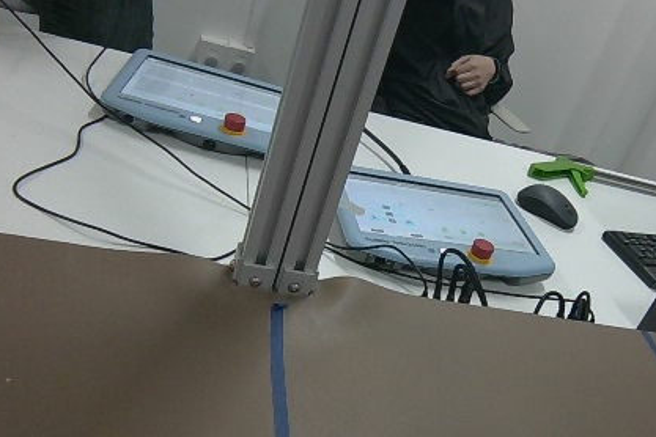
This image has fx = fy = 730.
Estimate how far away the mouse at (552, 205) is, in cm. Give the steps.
Actual size: about 10.4 cm
Edge pixels: (521, 190), (578, 218)
Apparent size = sqrt((578 - 521)^2 + (218 - 190)^2) = 64 px
Distance = focal length * actual size / apparent size = 730 * 10.4 / 64 = 118.6 cm
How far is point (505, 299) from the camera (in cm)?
94.2
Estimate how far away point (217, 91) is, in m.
1.088
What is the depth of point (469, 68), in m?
1.777
